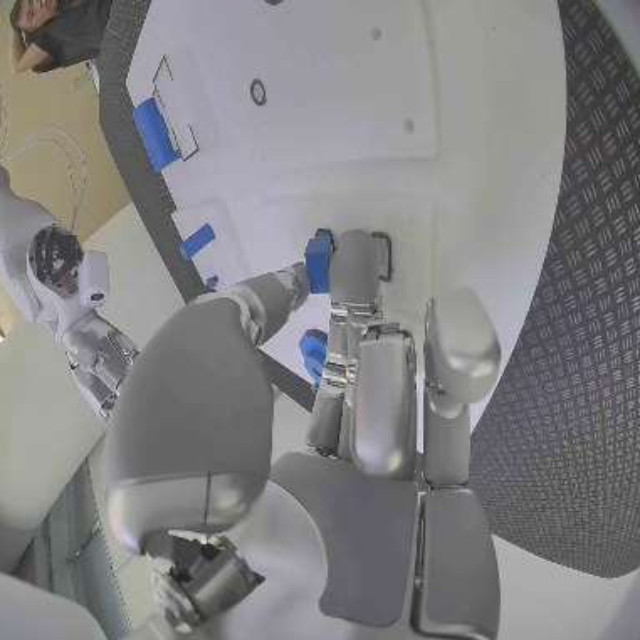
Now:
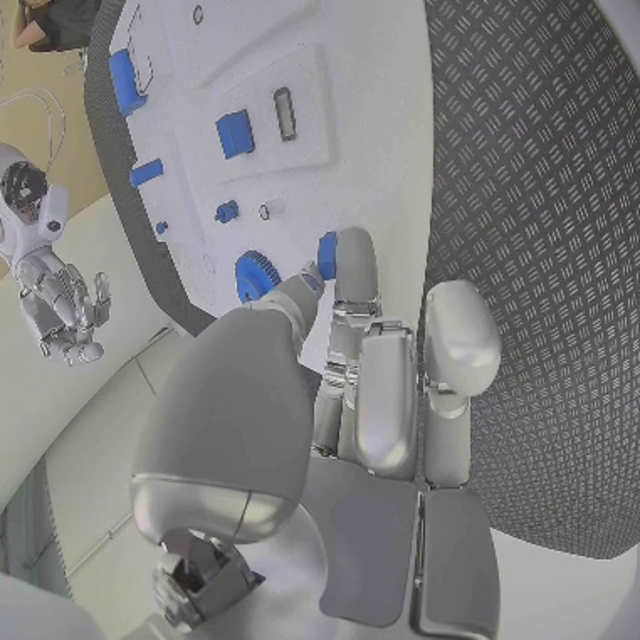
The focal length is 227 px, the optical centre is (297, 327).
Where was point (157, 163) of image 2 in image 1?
[206, 229]
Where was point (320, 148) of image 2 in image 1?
[416, 299]
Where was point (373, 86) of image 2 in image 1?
[481, 262]
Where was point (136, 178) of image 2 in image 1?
[189, 252]
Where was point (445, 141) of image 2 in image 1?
[530, 317]
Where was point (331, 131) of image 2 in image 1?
[430, 286]
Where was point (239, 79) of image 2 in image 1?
[319, 186]
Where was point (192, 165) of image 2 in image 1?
[250, 238]
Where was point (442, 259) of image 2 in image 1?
[504, 389]
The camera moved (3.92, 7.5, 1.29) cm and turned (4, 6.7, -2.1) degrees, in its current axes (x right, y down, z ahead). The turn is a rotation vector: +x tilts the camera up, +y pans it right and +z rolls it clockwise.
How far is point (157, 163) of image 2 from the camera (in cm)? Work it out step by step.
In image 1: (206, 229)
Lens distortion: too large to triangulate
Depth ≈ 19.7 cm
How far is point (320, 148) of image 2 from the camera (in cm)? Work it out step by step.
In image 1: (416, 299)
Lens distortion: too large to triangulate
Depth ≈ 10.8 cm
